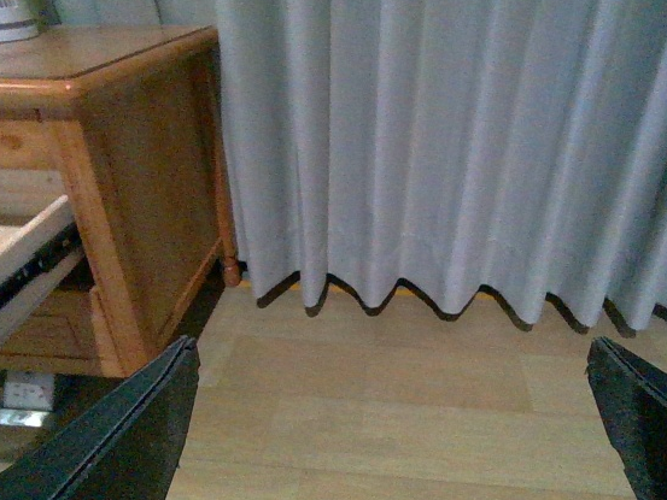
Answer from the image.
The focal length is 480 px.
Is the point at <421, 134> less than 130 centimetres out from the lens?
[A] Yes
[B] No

A

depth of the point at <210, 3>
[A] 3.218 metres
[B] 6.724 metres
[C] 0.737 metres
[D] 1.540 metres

C

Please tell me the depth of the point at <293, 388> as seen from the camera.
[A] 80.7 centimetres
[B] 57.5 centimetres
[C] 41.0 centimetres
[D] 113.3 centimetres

A

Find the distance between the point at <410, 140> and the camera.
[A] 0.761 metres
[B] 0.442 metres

A

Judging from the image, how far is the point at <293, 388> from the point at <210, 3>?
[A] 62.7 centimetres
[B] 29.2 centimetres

A

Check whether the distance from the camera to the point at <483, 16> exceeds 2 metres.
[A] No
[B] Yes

A

